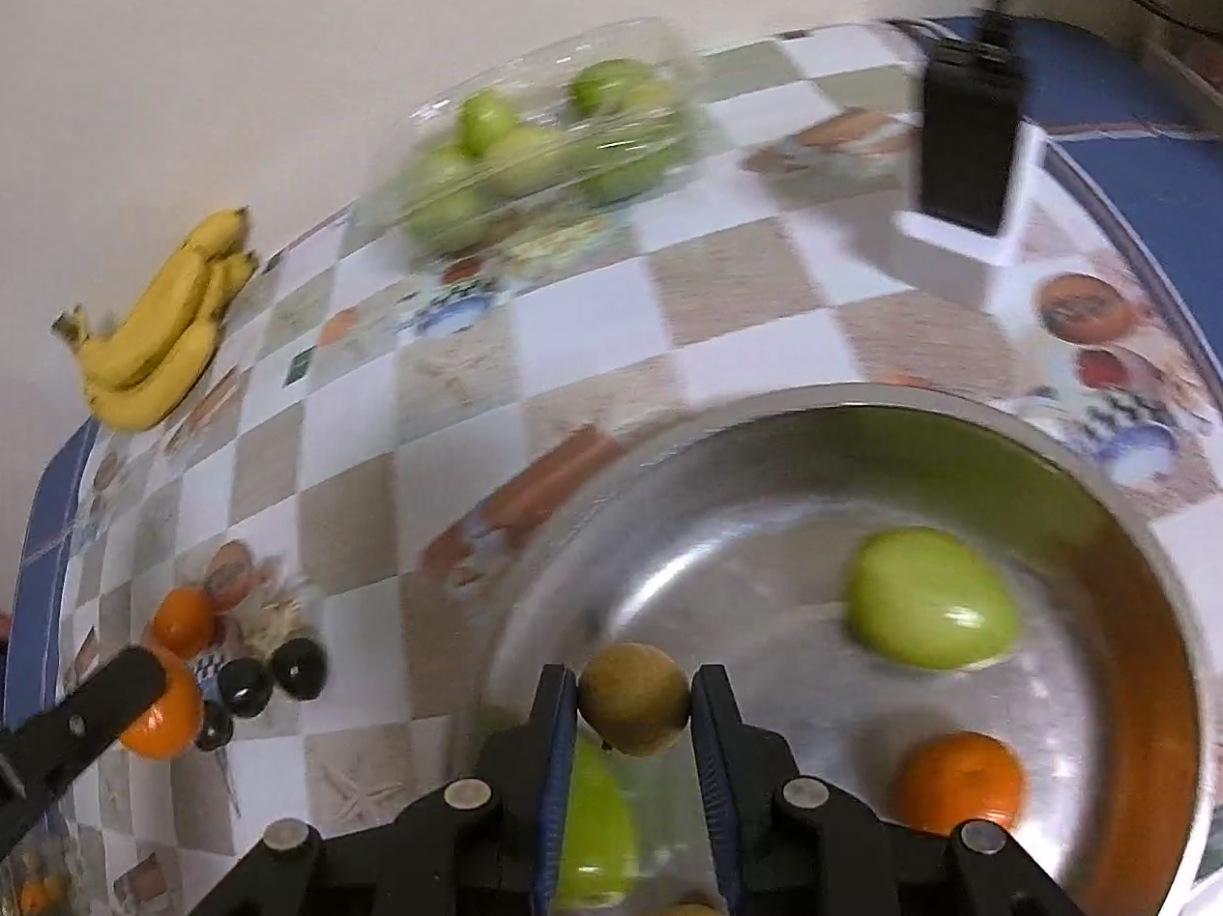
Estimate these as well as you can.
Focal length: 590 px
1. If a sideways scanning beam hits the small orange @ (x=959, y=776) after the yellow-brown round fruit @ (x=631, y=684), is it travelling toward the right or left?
right
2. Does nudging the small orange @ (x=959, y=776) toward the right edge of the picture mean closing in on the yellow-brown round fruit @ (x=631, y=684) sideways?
no
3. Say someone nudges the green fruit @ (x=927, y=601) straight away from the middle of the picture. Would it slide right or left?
right
